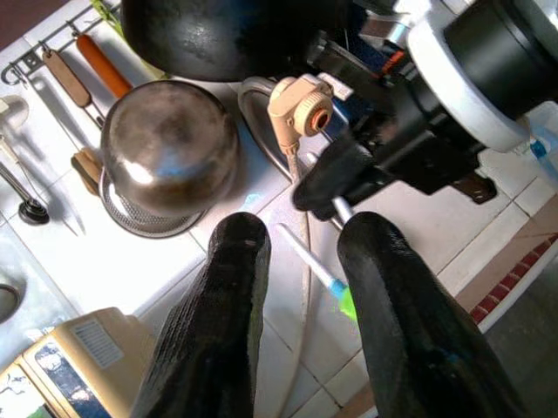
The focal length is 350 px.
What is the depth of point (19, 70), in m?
0.56
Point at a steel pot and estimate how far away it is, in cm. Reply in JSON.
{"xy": [171, 148], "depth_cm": 40.9}
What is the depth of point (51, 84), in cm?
55.4
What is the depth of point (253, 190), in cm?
53.2
